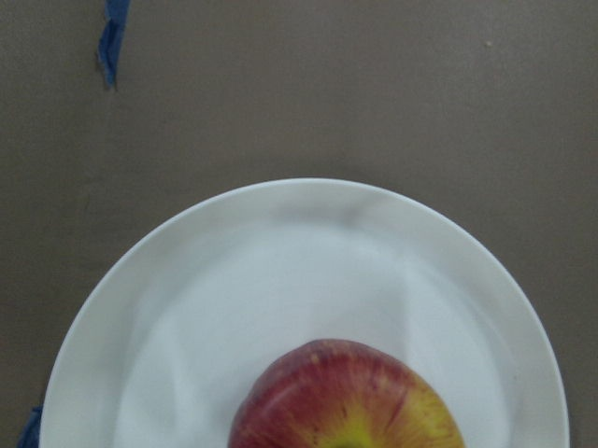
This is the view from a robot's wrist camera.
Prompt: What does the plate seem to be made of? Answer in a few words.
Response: Smooth ceramic or plastic

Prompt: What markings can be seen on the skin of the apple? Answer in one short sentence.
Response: The skin has red streaks that blend into yellow patches.

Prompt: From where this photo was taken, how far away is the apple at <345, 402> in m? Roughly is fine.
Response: 0.13m

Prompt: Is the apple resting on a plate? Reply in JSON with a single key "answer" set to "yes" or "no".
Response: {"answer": "yes"}

